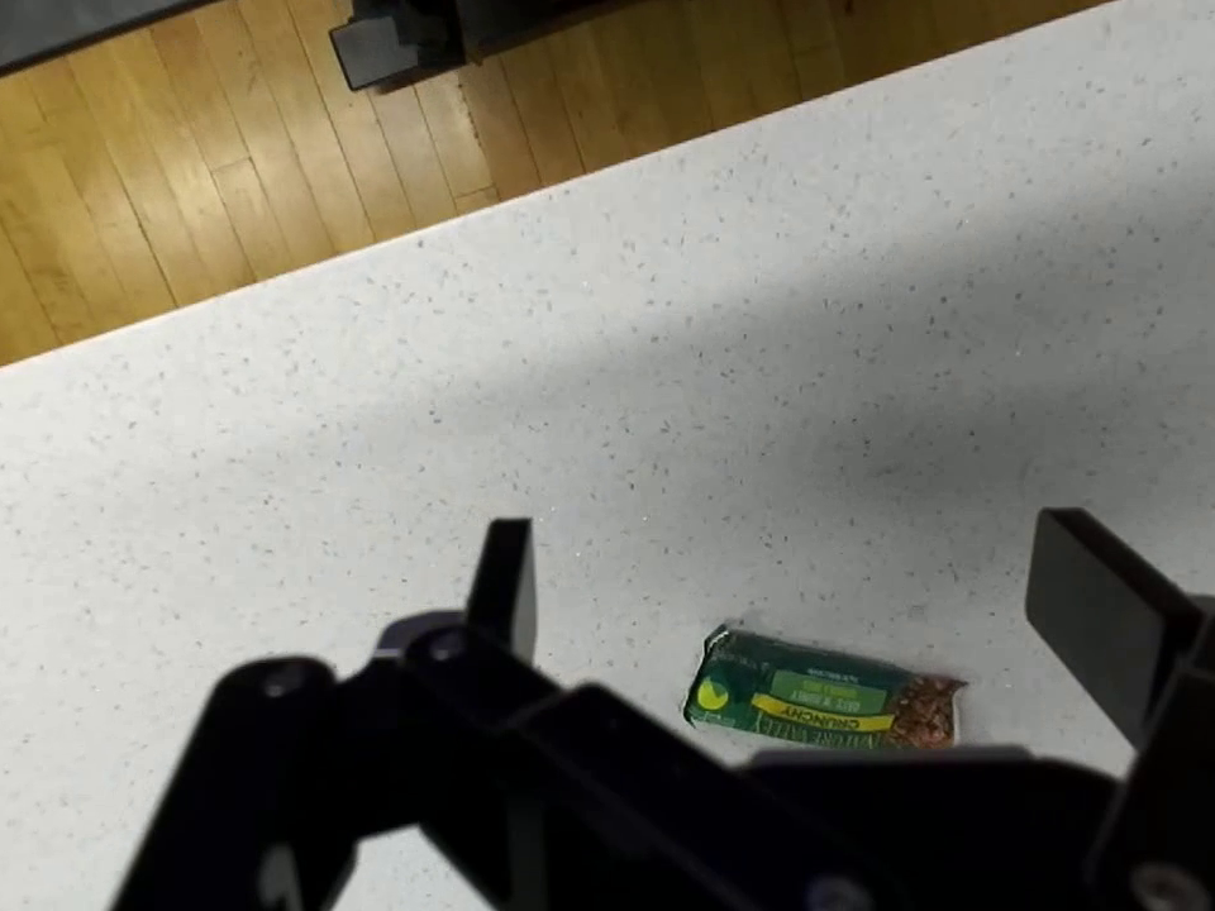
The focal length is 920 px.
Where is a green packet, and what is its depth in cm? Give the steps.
Pixel: (816, 697)
Edge pixels: (697, 673), (957, 719)
Apparent size = sqrt((957 - 697)^2 + (719 - 673)^2) = 264 px
Actual size ≈ 12.5 cm
Depth = focal length * actual size / apparent size = 920 * 12.5 / 264 = 43.6 cm
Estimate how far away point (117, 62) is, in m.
1.174
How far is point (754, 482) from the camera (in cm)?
41.0
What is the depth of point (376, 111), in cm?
119.1
